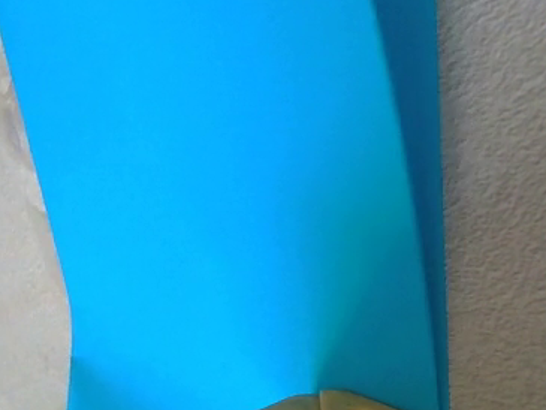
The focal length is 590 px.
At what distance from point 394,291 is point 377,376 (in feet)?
0.049

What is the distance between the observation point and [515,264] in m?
0.061

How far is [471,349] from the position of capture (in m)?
0.069

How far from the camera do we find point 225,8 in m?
0.080

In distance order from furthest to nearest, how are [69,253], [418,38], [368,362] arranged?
[69,253] > [368,362] > [418,38]

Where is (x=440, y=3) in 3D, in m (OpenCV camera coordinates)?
(0.017, -0.020, 0.058)

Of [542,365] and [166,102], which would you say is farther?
[166,102]

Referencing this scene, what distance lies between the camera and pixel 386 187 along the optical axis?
0.070 m

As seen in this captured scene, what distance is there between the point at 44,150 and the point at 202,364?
56 mm

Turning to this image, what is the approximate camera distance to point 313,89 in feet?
0.241

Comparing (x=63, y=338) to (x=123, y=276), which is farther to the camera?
(x=63, y=338)

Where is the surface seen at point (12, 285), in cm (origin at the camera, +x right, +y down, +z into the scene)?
(-7.2, 2.2, 17.0)

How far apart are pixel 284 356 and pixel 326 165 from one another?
0.036m

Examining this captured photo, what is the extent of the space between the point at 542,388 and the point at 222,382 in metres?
0.063

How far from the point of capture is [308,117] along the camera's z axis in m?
0.075

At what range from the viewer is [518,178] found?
5.8 centimetres

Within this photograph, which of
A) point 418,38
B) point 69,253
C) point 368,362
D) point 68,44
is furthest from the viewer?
point 69,253

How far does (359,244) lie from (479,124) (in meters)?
0.024

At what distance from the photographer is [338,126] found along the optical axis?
0.072 metres

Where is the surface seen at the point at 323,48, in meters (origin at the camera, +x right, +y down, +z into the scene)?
(0.006, -0.019, 0.070)

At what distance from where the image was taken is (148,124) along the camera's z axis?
0.101 meters

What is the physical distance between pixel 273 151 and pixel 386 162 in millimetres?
19

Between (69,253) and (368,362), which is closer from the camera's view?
(368,362)
